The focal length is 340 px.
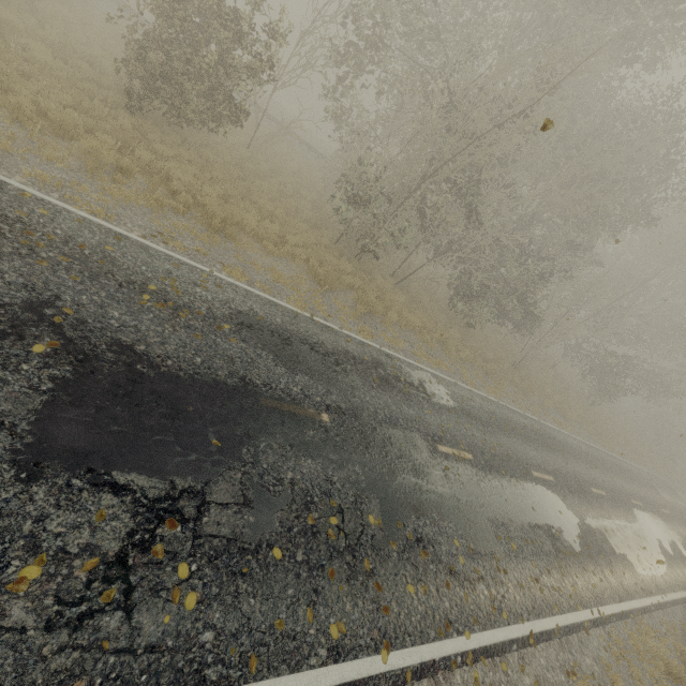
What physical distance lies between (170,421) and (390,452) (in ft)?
14.6

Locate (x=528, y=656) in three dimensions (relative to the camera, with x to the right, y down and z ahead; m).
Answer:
(3.31, 5.59, 6.11)

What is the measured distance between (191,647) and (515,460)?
1061cm

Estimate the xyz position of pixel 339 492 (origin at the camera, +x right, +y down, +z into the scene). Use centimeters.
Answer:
(-6, 249, 570)

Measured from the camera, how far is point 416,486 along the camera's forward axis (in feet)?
23.2

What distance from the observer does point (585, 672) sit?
679 centimetres

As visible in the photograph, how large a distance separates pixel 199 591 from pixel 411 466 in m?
4.81

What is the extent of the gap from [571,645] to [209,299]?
1032cm

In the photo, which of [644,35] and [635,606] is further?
[644,35]

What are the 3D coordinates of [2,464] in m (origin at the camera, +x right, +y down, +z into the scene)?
(-3.31, 1.18, 3.34)

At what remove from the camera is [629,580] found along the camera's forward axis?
10.5 meters

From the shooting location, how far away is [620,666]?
25.0ft

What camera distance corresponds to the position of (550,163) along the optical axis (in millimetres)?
16562

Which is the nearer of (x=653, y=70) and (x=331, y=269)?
(x=331, y=269)

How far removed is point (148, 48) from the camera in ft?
36.0

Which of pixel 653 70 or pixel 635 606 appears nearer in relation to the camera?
pixel 635 606

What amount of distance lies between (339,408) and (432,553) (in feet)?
10.2

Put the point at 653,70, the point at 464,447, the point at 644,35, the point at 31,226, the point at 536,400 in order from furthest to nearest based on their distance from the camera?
the point at 536,400 → the point at 653,70 → the point at 644,35 → the point at 464,447 → the point at 31,226

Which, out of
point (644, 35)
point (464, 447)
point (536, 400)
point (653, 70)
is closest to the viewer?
point (464, 447)

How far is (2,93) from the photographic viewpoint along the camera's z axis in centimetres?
832

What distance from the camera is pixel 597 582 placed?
918 cm

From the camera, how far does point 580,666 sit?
6809 millimetres

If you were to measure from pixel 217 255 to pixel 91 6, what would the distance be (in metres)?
19.2
